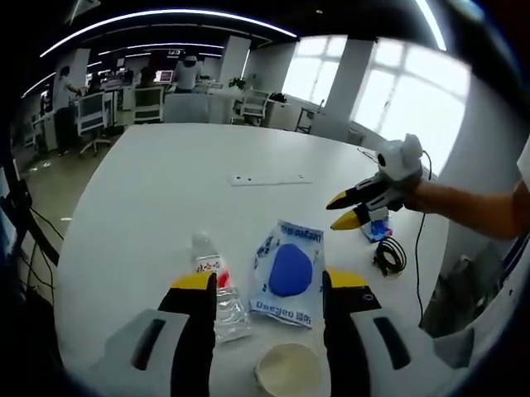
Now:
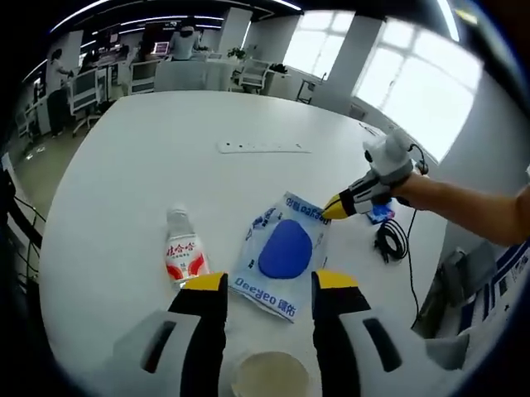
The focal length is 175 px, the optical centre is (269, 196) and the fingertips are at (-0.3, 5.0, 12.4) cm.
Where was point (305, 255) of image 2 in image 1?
[307, 272]
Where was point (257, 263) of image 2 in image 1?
[269, 286]
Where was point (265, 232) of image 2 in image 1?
[269, 259]
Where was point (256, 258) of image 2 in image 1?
[267, 282]
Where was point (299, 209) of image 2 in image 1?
[293, 233]
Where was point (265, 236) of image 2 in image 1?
[270, 262]
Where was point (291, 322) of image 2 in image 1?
[310, 328]
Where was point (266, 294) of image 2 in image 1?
[284, 310]
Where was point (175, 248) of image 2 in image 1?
[205, 266]
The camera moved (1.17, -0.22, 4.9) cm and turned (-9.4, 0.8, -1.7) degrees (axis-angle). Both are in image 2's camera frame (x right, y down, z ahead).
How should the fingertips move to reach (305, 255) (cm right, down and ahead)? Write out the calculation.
In image 1: (307, 272)
Lens distortion: too large to triangulate
Estimated depth ≈ 26.2 cm
Right of the camera ≈ 5.6 cm
Down from the camera ≈ 9.4 cm
From the fingertips = (right, down, depth) - fingertips = (5.6, 9.4, 26.2) - (-0.3, 5.0, 12.4) = (5.9, 4.4, 13.8) cm
Would closing now pinch that exact spot? no
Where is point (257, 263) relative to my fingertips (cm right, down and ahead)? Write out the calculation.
In image 1: (269, 286)
Lens distortion: too large to triangulate
Estimated depth ≈ 23.3 cm
Right of the camera ≈ -1.7 cm
Down from the camera ≈ 9.4 cm
From the fingertips = (right, down, depth) - fingertips = (-1.7, 9.4, 23.3) - (-0.3, 5.0, 12.4) = (-1.4, 4.4, 10.9) cm
Would closing now pinch that exact spot? no
